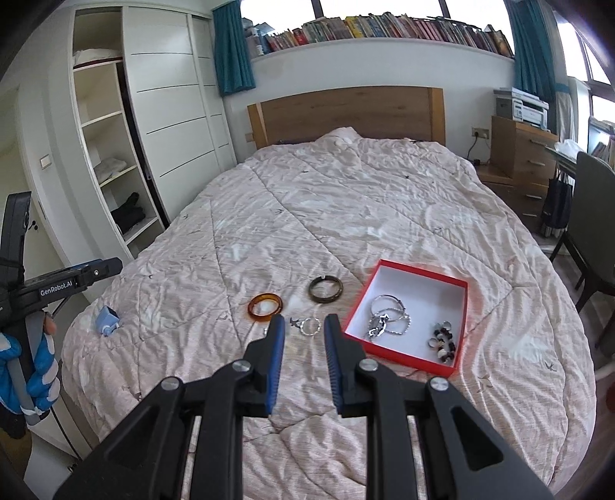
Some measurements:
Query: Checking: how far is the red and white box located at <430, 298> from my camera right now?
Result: 43.2 centimetres
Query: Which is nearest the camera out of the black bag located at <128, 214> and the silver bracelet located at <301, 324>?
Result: the silver bracelet
